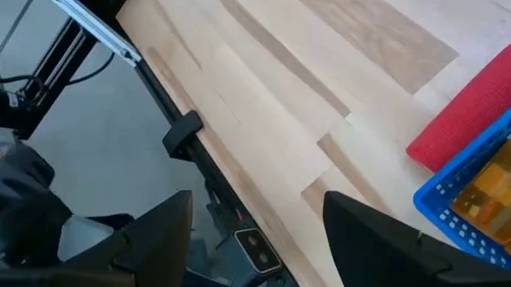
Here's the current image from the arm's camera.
Say whether the arm needs to shift left or right to align with the orange pill bottle at (504, 183).
Answer: right
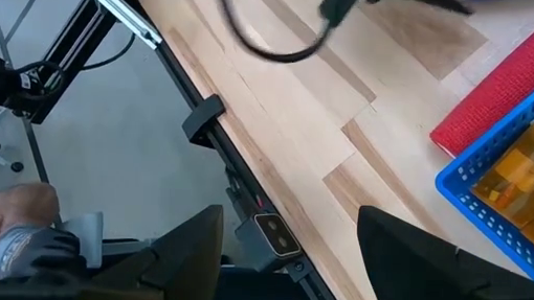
Say whether the arm needs to shift left or right to align with the basket at (510, 222).
Answer: right
